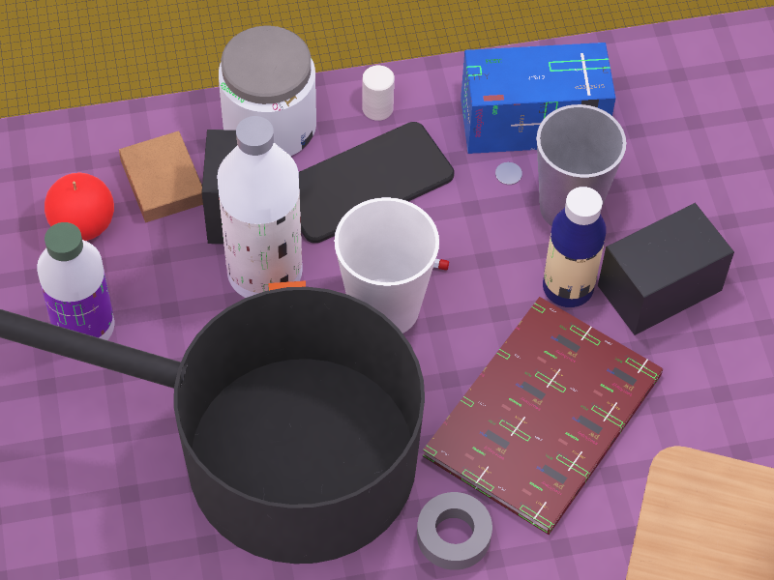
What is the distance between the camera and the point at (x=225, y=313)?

Looking through the camera, the point at (x=225, y=313) is about 1.55 m away.

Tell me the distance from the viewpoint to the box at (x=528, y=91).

The distance between the lens and the box at (x=528, y=91) is 1.72 m.

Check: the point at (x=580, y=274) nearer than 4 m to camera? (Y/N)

Y

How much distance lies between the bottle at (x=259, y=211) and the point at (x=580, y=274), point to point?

The straight-line distance between the bottle at (x=259, y=211) and the point at (x=580, y=274) is 0.29 m.

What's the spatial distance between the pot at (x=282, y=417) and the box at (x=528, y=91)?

The real-world distance between the pot at (x=282, y=417) and the box at (x=528, y=91) is approximately 0.38 m.

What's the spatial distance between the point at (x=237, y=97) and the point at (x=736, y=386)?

The point at (x=237, y=97) and the point at (x=736, y=386) are 0.51 m apart.

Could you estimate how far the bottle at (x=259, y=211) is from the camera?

The bottle at (x=259, y=211) has a depth from the camera of 1.56 m.

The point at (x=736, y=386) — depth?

Relative to the camera, the point at (x=736, y=386) sits at a depth of 1.65 m.

